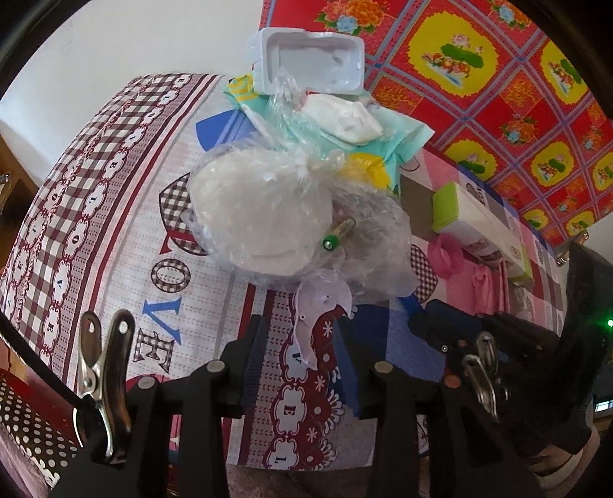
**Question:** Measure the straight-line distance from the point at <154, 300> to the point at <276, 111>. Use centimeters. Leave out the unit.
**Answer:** 18.0

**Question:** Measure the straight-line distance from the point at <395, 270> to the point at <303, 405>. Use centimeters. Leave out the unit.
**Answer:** 12.0

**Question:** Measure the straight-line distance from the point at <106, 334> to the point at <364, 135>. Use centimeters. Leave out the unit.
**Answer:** 26.2

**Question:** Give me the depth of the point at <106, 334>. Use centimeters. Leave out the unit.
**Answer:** 11.9

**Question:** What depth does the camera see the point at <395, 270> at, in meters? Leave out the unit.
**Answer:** 0.170

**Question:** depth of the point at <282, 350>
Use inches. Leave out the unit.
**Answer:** 5.9

